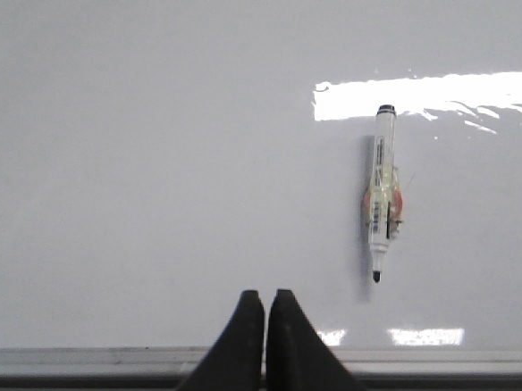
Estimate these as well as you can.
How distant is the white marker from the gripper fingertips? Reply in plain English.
9 inches.
